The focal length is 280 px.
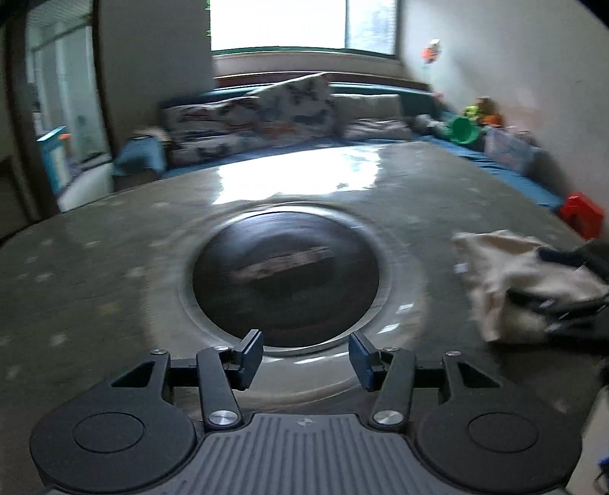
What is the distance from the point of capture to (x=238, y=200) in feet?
1.486

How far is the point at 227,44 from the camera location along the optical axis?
1.983 meters

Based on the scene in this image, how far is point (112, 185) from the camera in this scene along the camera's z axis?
102.0cm

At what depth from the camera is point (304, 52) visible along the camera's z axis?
214.2 centimetres

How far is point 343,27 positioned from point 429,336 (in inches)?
129.33

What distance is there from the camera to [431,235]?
0.386 m

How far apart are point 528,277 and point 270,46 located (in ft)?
9.695

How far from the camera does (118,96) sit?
1.375 metres

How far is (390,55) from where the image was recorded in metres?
2.508

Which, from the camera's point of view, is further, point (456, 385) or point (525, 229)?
point (525, 229)

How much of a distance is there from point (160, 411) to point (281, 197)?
0.434 m

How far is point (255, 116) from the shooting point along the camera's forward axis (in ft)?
5.369

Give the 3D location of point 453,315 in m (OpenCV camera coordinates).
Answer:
(0.158, 0.051, 0.276)

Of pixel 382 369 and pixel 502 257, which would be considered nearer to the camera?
pixel 382 369

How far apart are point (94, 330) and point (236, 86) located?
2.131 metres

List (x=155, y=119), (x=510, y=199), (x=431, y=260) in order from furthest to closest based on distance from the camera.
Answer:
1. (x=155, y=119)
2. (x=510, y=199)
3. (x=431, y=260)

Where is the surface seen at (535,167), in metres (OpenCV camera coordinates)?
(1.685, -0.744, 1.484)

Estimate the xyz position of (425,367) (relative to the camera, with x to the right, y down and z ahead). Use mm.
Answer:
(44, 36, 93)

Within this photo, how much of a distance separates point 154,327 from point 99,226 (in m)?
0.292

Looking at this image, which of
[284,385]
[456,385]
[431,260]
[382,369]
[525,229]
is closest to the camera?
[456,385]

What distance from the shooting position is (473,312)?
0.910ft

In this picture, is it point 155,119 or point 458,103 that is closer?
point 155,119

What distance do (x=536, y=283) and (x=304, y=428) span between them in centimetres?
30.2
